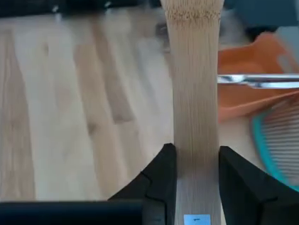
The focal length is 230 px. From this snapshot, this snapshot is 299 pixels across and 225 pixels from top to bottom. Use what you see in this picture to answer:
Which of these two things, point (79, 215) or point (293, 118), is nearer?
point (79, 215)

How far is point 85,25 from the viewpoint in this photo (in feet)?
1.706

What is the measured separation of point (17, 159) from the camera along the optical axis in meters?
0.377

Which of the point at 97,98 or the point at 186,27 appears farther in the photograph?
the point at 97,98

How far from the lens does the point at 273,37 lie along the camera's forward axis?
430mm

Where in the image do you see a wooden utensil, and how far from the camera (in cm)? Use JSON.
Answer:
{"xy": [194, 79], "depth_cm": 9.8}

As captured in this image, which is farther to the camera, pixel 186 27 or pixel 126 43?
pixel 126 43

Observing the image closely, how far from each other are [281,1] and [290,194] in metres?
0.489

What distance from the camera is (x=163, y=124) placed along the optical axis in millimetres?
420

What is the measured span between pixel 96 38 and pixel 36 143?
0.246 m

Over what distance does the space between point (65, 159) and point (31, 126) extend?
0.083 m

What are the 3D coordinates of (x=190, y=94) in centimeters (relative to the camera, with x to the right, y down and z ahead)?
(1.8, -0.8, 9.9)

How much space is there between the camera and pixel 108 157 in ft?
1.266

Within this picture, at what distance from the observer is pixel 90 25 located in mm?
522

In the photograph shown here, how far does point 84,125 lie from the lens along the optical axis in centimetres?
41.0

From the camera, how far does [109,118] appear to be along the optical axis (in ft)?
1.375

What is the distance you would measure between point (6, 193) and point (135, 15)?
0.428 meters

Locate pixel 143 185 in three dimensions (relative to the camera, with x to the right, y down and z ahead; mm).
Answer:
(-2, 21, 68)
